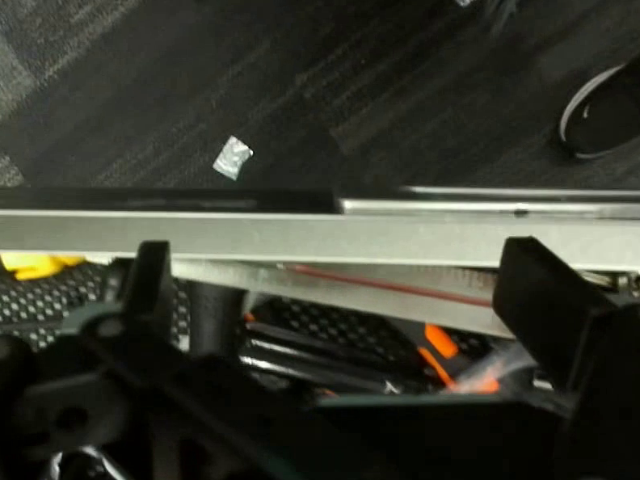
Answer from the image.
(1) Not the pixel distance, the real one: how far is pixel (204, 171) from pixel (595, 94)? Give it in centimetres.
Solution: I'd say 71.0 cm.
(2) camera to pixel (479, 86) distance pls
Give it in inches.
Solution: That's 43.6 in.
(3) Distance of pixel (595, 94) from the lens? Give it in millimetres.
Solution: Roughly 1097 mm from the viewpoint.
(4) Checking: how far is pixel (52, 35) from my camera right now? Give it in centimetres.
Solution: That's 113.2 cm.
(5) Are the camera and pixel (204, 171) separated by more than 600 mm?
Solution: Yes.
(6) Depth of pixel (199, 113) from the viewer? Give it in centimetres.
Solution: The depth is 114.0 cm.
